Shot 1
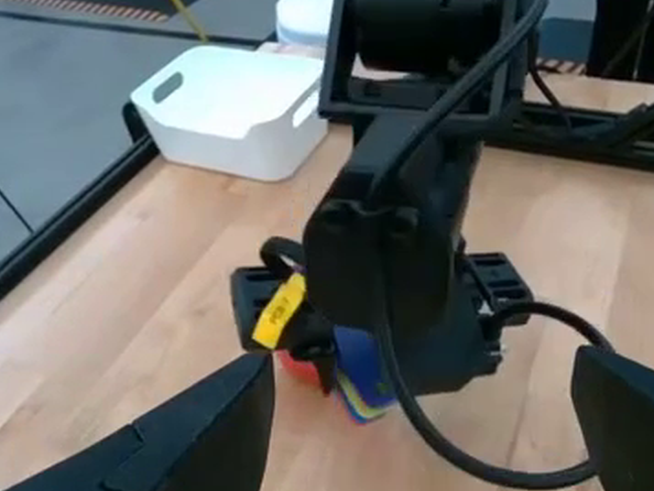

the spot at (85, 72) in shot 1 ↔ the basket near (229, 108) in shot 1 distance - 2492 millimeters
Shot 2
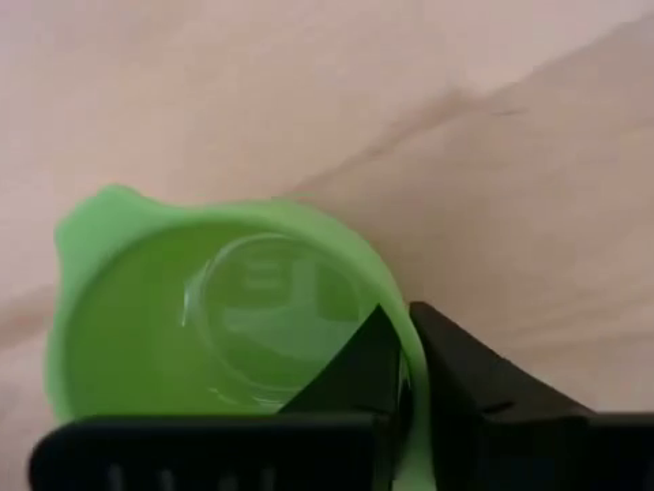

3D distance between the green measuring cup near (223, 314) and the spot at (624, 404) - 109 millimeters
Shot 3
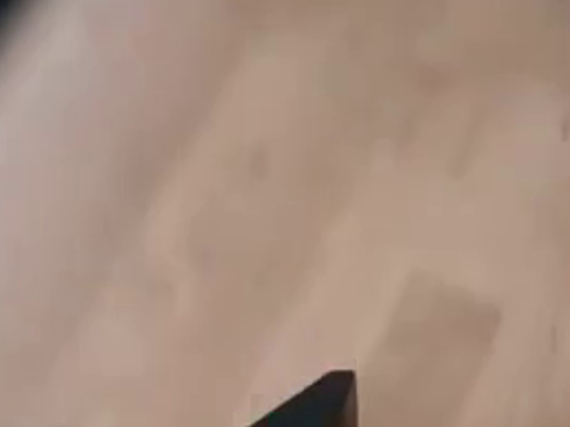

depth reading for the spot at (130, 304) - 368 millimeters
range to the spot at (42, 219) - 410 millimeters
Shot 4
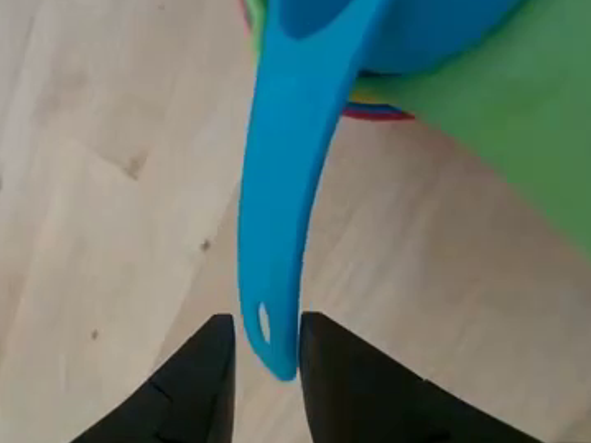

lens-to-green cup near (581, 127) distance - 158 millimeters
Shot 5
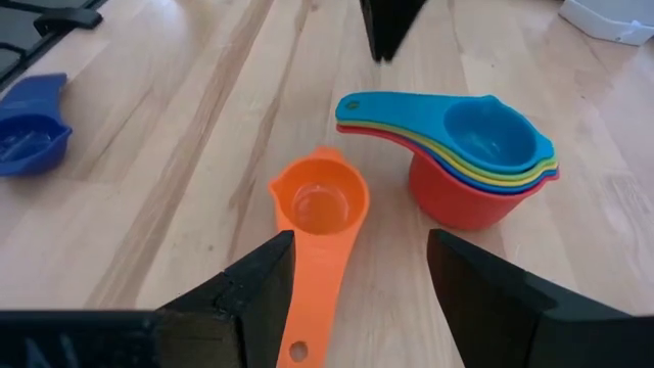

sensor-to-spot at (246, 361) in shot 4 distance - 221 millimeters
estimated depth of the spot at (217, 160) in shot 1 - 681 millimeters
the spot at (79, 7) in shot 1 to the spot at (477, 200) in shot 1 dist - 3568 millimeters
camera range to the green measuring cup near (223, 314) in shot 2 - 123 millimeters
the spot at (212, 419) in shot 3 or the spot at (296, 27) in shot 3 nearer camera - The spot at (212, 419) in shot 3
